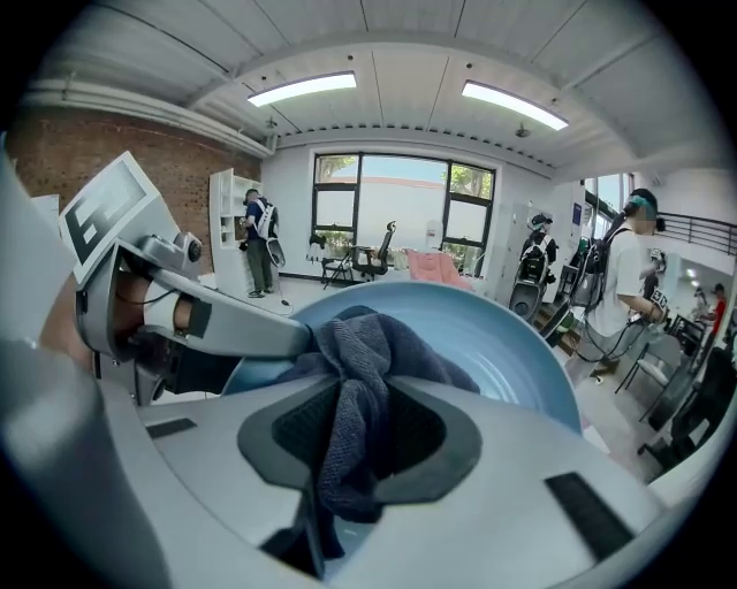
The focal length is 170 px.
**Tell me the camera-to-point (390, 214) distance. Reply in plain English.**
3.09 m from the camera.

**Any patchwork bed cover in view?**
No.

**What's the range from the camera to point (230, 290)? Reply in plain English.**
2.40 m, roughly.

